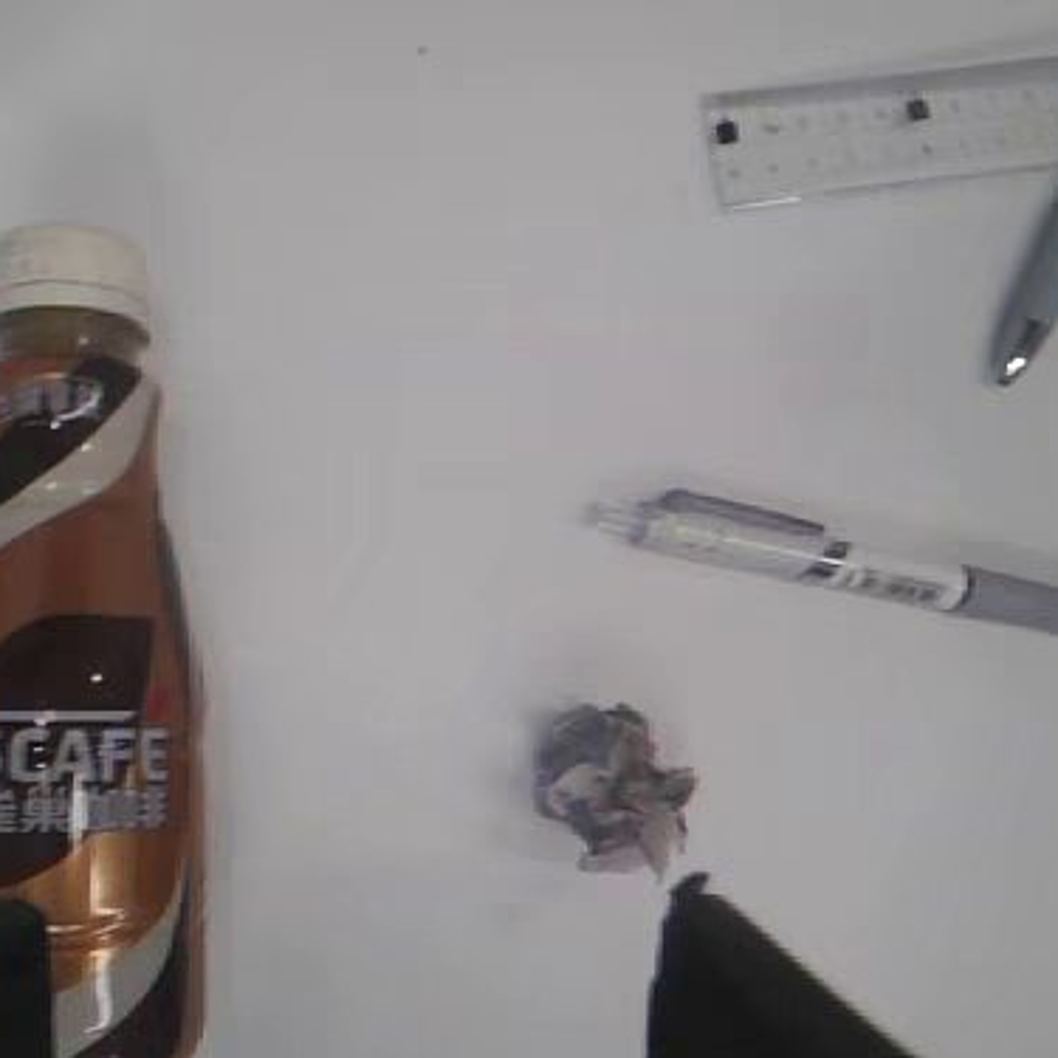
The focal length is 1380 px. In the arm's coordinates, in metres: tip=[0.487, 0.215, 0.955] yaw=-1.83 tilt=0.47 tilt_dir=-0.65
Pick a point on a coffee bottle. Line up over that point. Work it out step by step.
Coffee bottle: at (60, 794)
Spot straight below the gripper: (197, 843)
Offset right in the image: about -0.025 m
Offset up in the image: about 0.010 m
Image right, in the arm's axes = (cos(yaw), sin(yaw)) = (cos(-1.83), sin(-1.83)) = (-0.256, -0.967)
Image up, in the arm's axes = (-sin(yaw), cos(yaw)) = (0.967, -0.256)
Move = offset right * image right + offset up * image up = -0.025 * (-0.256, -0.967) + 0.010 * (0.967, -0.256) = (0.016, 0.022) m
Target = tip + move = (0.487, 0.215) + (0.016, 0.022) = (0.503, 0.237) m
Distance to move = sqrt(0.016^2 + 0.022^2) = 0.027 m
Lined up before moving (within 0.02 m)? 0.027 >= 0.02, so no
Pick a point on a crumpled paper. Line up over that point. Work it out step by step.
Crumpled paper: at (610, 788)
Spot straight below the gripper: (197, 843)
Offset right in the image: about 0.093 m
Offset up in the image: about 0.009 m
Image right, in the arm's axes = (cos(yaw), sin(yaw)) = (cos(-1.83), sin(-1.83)) = (-0.256, -0.967)
Image up, in the arm's axes = (-sin(yaw), cos(yaw)) = (0.967, -0.256)
Move = offset right * image right + offset up * image up = 0.093 * (-0.256, -0.967) + 0.009 * (0.967, -0.256) = (-0.015, -0.092) m
Target = tip + move = (0.487, 0.215) + (-0.015, -0.092) = (0.472, 0.123) m
Distance to move = sqrt((-0.015)^2 + (-0.092)^2) = 0.093 m
Lined up before moving (within 0.02 m)? 0.093 >= 0.02, so no
